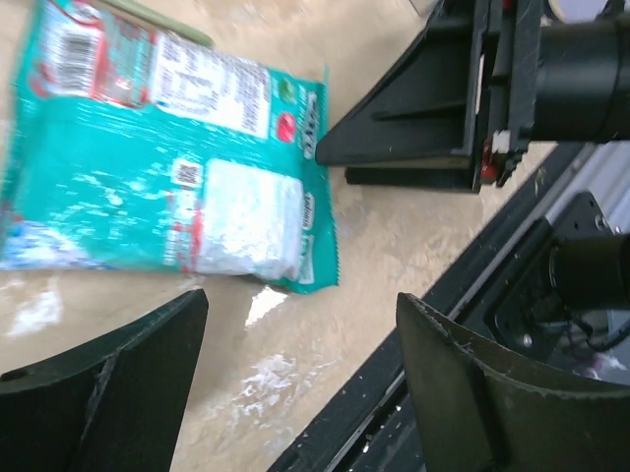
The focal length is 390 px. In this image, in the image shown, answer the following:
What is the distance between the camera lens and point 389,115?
18.5 centimetres

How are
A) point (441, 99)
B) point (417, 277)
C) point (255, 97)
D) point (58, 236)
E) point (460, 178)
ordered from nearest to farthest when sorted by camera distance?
point (58, 236)
point (441, 99)
point (255, 97)
point (460, 178)
point (417, 277)

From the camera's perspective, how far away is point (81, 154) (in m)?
0.16

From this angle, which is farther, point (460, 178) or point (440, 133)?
point (460, 178)

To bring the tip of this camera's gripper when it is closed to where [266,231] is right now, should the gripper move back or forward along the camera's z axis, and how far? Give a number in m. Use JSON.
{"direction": "forward", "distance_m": 0.052}

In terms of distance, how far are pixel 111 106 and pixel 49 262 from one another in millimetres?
72

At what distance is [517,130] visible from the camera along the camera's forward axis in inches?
6.37

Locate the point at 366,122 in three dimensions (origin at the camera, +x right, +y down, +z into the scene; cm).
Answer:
(2.3, -5.8, 19.2)

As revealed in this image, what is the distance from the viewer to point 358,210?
0.866 feet

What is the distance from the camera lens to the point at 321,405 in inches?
9.21

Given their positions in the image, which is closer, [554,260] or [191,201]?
[191,201]

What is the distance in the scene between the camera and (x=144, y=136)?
0.575 ft

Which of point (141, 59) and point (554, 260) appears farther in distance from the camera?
point (554, 260)

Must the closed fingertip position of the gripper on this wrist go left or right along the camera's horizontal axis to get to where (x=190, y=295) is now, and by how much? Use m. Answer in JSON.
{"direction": "left", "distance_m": 0.038}

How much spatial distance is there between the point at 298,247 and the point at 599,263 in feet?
0.80

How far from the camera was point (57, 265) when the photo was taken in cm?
15.7

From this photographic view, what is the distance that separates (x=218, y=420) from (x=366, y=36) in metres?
0.28

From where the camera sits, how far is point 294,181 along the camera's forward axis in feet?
0.71

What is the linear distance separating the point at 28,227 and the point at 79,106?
5.5 centimetres

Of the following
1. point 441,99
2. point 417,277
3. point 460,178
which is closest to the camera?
point 441,99

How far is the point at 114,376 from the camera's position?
8.2 cm

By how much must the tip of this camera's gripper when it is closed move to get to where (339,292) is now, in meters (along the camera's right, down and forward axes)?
(0.020, 0.010, 0.101)

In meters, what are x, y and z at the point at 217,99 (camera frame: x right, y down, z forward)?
(-0.053, -0.072, 0.196)

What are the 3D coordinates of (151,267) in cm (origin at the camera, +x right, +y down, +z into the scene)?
(-7.8, 1.3, 17.6)

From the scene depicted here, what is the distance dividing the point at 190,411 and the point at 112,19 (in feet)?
0.65

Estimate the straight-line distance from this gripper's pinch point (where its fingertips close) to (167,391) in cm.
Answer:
5.6
